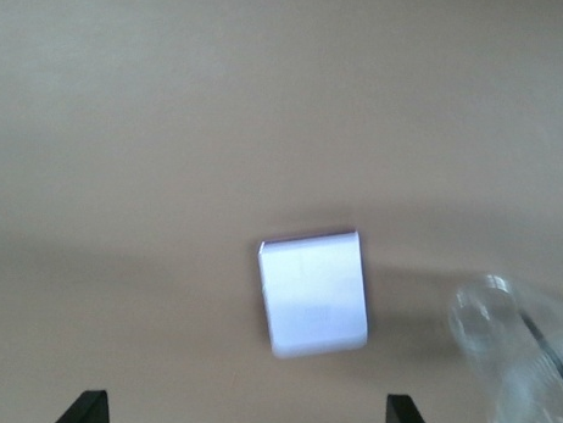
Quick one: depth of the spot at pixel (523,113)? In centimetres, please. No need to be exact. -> 35 cm.
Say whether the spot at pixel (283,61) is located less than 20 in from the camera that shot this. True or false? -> True
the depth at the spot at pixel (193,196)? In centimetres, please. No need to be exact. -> The spot at pixel (193,196) sits about 36 cm away.
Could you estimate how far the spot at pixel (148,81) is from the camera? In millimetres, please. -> It's about 348 mm away.
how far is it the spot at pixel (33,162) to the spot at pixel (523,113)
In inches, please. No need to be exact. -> My estimate is 14 in.
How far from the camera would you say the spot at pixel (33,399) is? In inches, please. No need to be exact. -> About 16 in from the camera.
